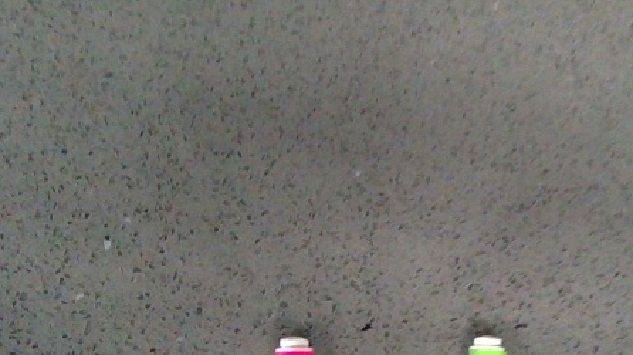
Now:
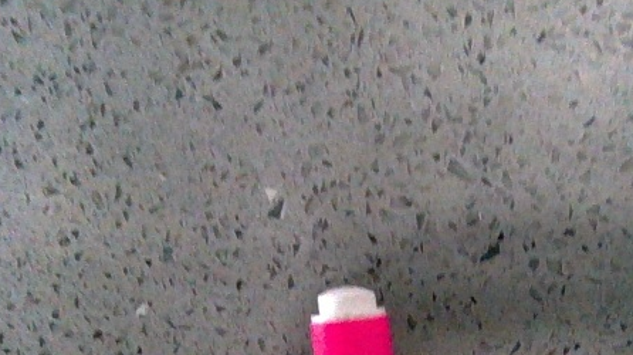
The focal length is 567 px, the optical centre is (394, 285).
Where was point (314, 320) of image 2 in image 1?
[277, 350]
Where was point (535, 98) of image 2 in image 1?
[395, 255]
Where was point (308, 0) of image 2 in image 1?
[290, 192]
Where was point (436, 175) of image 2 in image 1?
[344, 286]
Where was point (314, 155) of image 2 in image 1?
[284, 269]
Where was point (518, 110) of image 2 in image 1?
[387, 260]
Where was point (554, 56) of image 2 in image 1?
[406, 236]
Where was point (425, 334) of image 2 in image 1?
out of view
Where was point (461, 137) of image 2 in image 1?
[358, 269]
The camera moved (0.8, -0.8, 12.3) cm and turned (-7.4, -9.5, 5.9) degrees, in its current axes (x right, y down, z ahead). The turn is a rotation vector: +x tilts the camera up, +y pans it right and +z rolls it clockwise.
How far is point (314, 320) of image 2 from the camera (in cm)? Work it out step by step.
Match in image 1: (277, 350)
Lens distortion: small
Corrected for the turn = (277, 350) rotated by (7.4, 9.5, -5.9) degrees = (376, 282)
Parallax in x = 376 - 314 = 62 px
Pixels from centre = 376 - 394 = -18 px
Depth = (focal length × move right - pixels from centre × move ahead) / parallax = (567 × 0.8 - (-18) × 12.3) / 62 = (453.6 - (-221.4)) / 62 = 675 / 62 = 10.9 cm
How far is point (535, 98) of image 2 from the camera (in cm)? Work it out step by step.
Match in image 1: (395, 255)
Lens distortion: small
Corrected for the turn = (395, 255) rotated by (7.4, 9.5, -5.9) degrees = (484, 175)
Parallax in y = 175 - 98 = 77 px
Pixels from centre = 175 - 285 = -110 px
Depth = (focal length × move down - pixels from centre × move ahead) / parallax = (567 × (-0.8) - (-110) × 12.3) / 77 = (-453.6 - (-1353)) / 77 = 899.4 / 77 = 11.7 cm
